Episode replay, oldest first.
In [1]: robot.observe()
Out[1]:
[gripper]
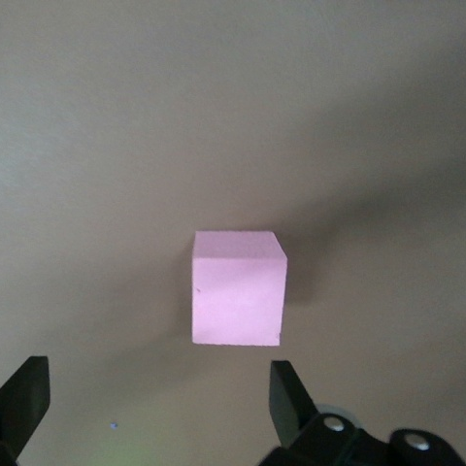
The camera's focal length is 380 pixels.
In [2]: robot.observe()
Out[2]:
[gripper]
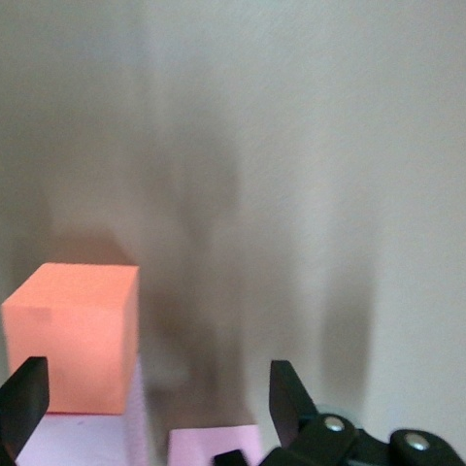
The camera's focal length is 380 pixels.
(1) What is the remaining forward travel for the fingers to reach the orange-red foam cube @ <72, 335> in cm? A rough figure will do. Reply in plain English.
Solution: About 2 cm, forward only.
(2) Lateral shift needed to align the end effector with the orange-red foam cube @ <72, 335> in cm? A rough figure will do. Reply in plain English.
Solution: Looks like 4 cm to the left.
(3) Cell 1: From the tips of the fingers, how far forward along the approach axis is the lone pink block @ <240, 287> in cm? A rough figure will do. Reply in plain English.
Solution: Approximately 8 cm.
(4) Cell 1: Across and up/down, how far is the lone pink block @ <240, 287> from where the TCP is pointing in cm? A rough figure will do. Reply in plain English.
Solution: Translate 5 cm to the right and 2 cm up.
